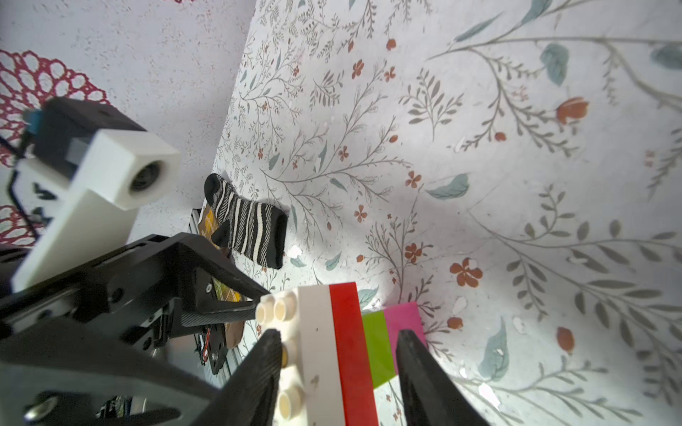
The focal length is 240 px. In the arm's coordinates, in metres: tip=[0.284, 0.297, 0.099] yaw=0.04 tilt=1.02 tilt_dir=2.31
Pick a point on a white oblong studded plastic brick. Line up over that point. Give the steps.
White oblong studded plastic brick: at (290, 400)
Where the gripper would land: (437, 317)
Offset right in the picture: about -0.011 m
Offset up in the picture: about -0.017 m
Picture right, in the arm's axes = (cos(yaw), sin(yaw)) = (cos(0.04), sin(0.04)) = (0.999, 0.040)
Picture up, in the arm's axes = (-sin(yaw), cos(yaw)) = (-0.040, 0.999)
Move = offset right * picture right + offset up * picture up = -0.011 * (0.999, 0.040) + (-0.017) * (-0.040, 0.999) = (-0.010, -0.017) m
Target = tip + move = (0.284, 0.297) + (-0.010, -0.017) = (0.274, 0.280) m
Distance to move = sqrt((-0.010)^2 + (-0.017)^2) = 0.01972 m
Already lined up (within 0.02 m)? 0.01972 < 0.02, so yes
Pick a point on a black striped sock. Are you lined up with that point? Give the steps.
Black striped sock: at (252, 224)
Where the gripper would land: (437, 317)
Offset right in the picture: about -0.258 m
Offset up in the picture: about 0.089 m
Picture right, in the arm's axes = (cos(yaw), sin(yaw)) = (cos(0.04), sin(0.04)) = (0.999, 0.040)
Picture up, in the arm's axes = (-sin(yaw), cos(yaw)) = (-0.040, 0.999)
Move = offset right * picture right + offset up * picture up = -0.258 * (0.999, 0.040) + 0.089 * (-0.040, 0.999) = (-0.261, 0.079) m
Target = tip + move = (0.284, 0.297) + (-0.261, 0.079) = (0.023, 0.376) m
Distance to move = sqrt((-0.261)^2 + 0.079^2) = 0.273 m
Lined up (within 0.02 m)? 0.273 >= 0.02, so no
